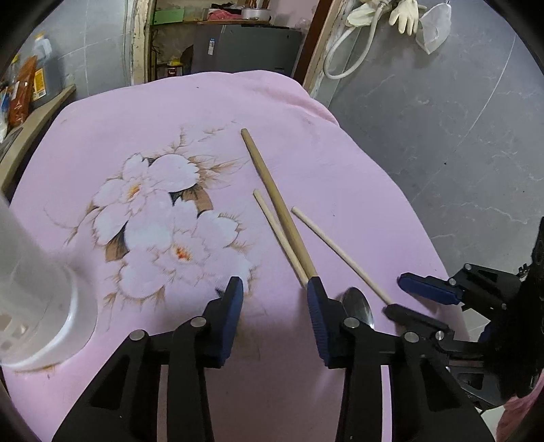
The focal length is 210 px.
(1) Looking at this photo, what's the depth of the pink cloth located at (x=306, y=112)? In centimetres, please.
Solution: ~27.7 cm
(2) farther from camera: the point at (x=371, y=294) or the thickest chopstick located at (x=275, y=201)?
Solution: the thickest chopstick located at (x=275, y=201)
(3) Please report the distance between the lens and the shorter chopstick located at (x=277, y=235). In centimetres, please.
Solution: ~15.2 cm
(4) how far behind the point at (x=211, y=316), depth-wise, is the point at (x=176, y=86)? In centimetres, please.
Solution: ~17.4 cm
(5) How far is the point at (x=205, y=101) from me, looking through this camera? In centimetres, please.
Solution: ~24.2 cm
